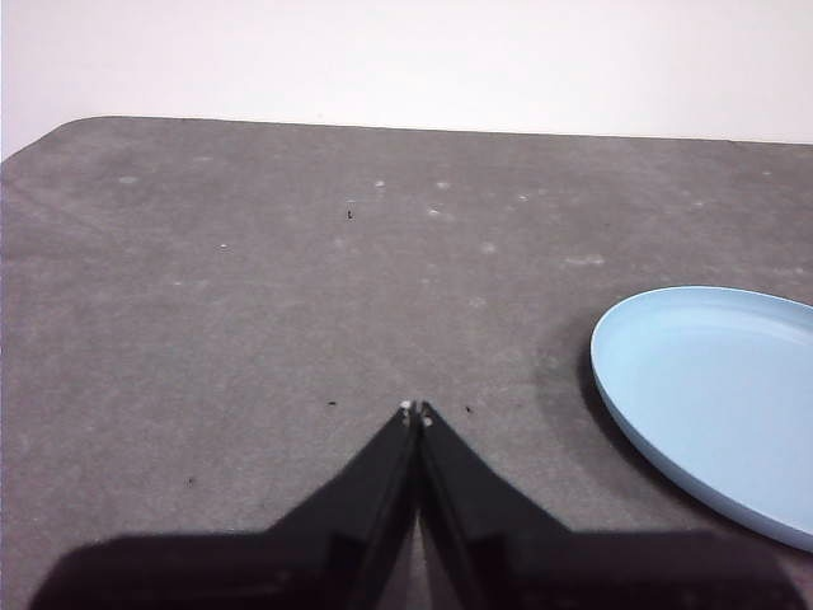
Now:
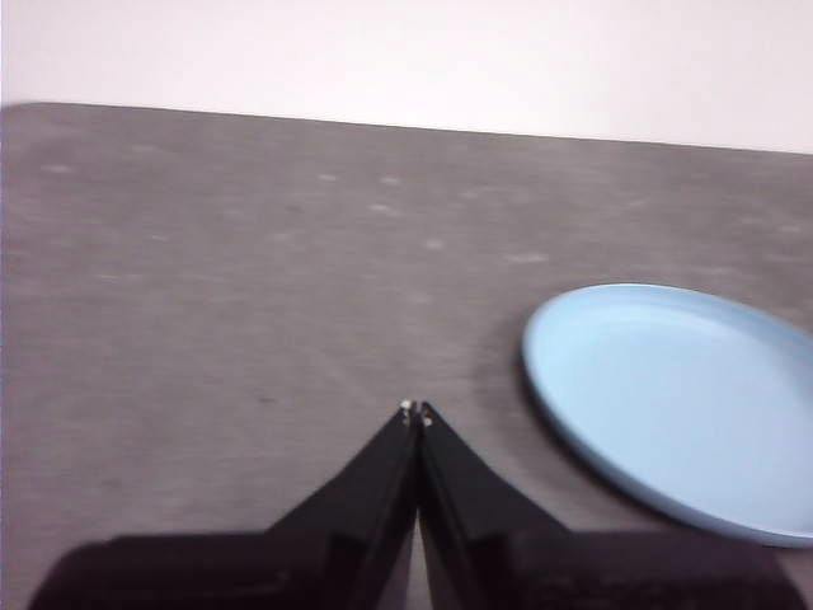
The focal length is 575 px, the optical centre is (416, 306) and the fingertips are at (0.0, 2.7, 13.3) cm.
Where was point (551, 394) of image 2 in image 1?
[612, 398]
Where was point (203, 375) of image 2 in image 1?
[273, 378]
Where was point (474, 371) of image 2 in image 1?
[536, 376]
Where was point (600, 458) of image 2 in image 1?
[669, 465]
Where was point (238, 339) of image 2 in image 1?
[303, 343]
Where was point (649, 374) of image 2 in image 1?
[720, 380]
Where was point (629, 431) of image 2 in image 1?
[700, 439]
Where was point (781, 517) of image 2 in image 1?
out of view
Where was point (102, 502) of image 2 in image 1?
[182, 501]
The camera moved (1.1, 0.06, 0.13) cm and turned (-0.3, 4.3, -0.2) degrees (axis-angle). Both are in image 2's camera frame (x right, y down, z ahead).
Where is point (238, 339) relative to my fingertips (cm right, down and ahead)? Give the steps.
Match in image 1: (303, 343)
Lens distortion: small
With the camera's turn undone = (303, 343) rotated by (0.3, -4.3, 0.2) degrees = (257, 340)
Disparity in x = 257 - 238 = 19 px
Pixels from centre = 257 - 416 = -159 px
Depth = (focal length * move right - pixels from centre * move ahead) / disparity = (575 * 1.1 - (-159) * 0.13) / 19 = (632.5 - (-20.67)) / 19 = 653.17 / 19 = 34.4 cm
Right of the camera = (x - centre x) * depth / focal length = (238 - 416) * 34.4 / 575 = -10.6 cm
Down from the camera = (y - centre y) * depth / focal length = (339 - 306) * 34.4 / 575 = 2.0 cm
From the fingertips = (right, down, depth) - fingertips = (-10.6, 2.0, 34.4) - (0.0, 2.7, 13.3) = (-10.6, -0.7, 21.1) cm
Between the fingers? no
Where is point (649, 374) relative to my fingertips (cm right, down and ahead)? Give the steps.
Match in image 1: (720, 380)
Lens distortion: small
With the camera's turn undone = (720, 380) rotated by (0.3, -4.3, 0.2) degrees = (666, 375)
Disparity in x = 666 - 649 = 17 px
Pixels from centre = 666 - 416 = 250 px
Depth = (focal length * move right - pixels from centre * move ahead) / disparity = (575 * 1.1 - 250 * 0.13) / 17 = (632.5 - 32.5) / 17 = 600 / 17 = 35.3 cm
Right of the camera = (x - centre x) * depth / focal length = (649 - 416) * 35.3 / 575 = 14.3 cm
Down from the camera = (y - centre y) * depth / focal length = (374 - 306) * 35.3 / 575 = 4.2 cm
From the fingertips = (right, down, depth) - fingertips = (14.3, 4.2, 35.3) - (0.0, 2.7, 13.3) = (14.3, 1.5, 22.0) cm
Between the fingers? no
